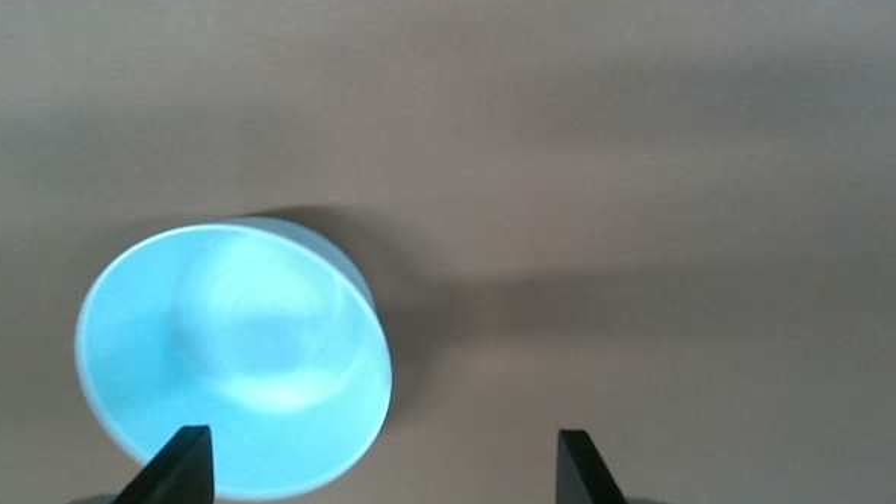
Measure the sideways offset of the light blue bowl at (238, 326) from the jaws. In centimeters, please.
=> Left: 7.3 centimeters.
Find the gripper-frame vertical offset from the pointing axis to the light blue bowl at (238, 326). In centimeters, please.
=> Up: 0.5 centimeters.
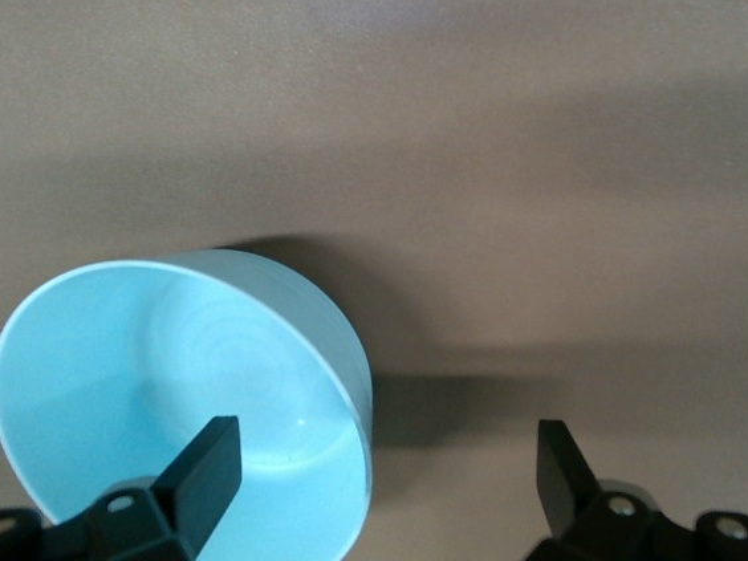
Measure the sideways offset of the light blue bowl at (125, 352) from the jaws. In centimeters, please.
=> Left: 9.9 centimeters.
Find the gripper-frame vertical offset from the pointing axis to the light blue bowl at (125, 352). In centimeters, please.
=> Up: 1.8 centimeters.
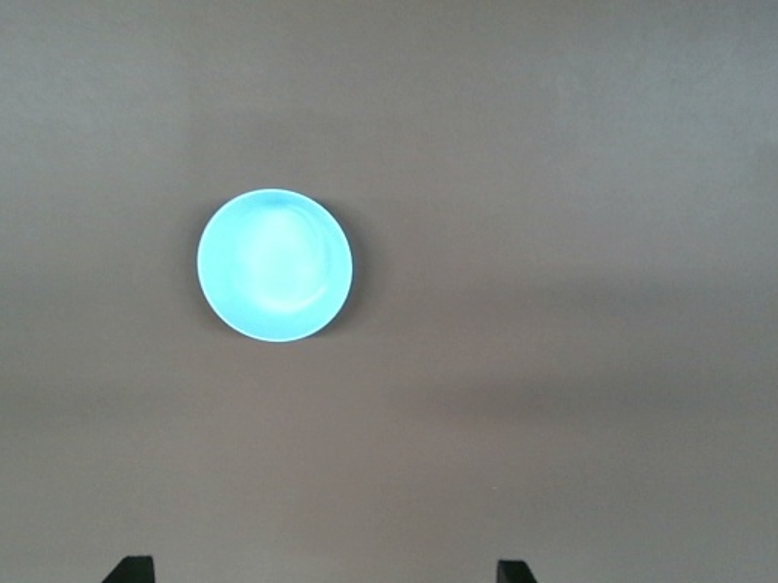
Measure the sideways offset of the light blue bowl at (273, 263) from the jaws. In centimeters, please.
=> Left: 6.7 centimeters.
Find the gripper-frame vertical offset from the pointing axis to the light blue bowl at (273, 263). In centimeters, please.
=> Up: 10.5 centimeters.
